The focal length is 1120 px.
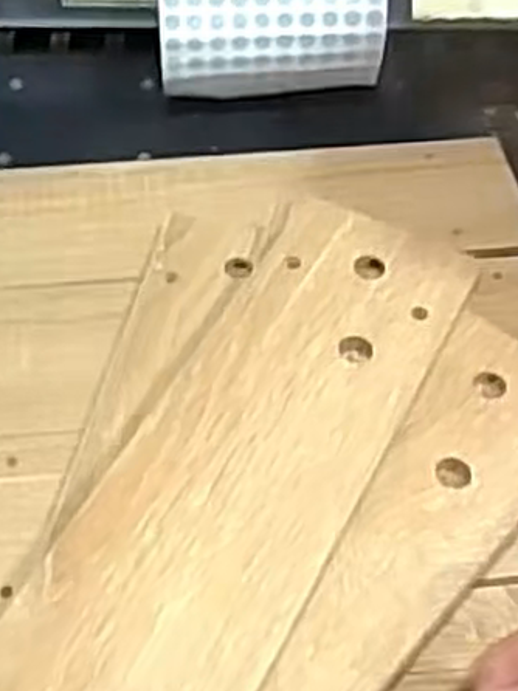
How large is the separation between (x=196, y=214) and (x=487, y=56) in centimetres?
26.0

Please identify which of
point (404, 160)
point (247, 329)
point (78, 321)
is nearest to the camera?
point (247, 329)

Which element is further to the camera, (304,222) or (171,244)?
(171,244)

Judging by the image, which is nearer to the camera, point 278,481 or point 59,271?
point 278,481

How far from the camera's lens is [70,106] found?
686mm

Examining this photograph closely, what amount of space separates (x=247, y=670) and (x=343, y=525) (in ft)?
0.22

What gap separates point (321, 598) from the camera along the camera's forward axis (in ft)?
1.39

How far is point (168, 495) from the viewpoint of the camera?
43.5 cm

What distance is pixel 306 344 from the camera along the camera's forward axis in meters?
0.48

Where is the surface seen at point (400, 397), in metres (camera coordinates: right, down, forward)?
(0.059, 0.021, 0.472)

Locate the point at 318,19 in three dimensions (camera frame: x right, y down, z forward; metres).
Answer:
(0.034, -0.187, 0.629)

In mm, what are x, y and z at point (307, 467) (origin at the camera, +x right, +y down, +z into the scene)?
(19, 47, 446)

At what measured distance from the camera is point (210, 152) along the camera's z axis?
0.66 m

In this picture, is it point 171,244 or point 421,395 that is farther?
point 171,244

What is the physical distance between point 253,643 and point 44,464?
15.4 centimetres

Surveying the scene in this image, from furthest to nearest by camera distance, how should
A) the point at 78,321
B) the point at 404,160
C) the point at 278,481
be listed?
1. the point at 404,160
2. the point at 78,321
3. the point at 278,481

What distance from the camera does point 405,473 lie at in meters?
0.46

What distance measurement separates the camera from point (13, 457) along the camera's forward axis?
51.3 centimetres

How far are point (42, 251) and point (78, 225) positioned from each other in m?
0.03

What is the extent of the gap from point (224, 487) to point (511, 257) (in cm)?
24.8

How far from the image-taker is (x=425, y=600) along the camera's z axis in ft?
1.40

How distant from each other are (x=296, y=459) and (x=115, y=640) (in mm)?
99

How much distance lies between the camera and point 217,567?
16.43 inches
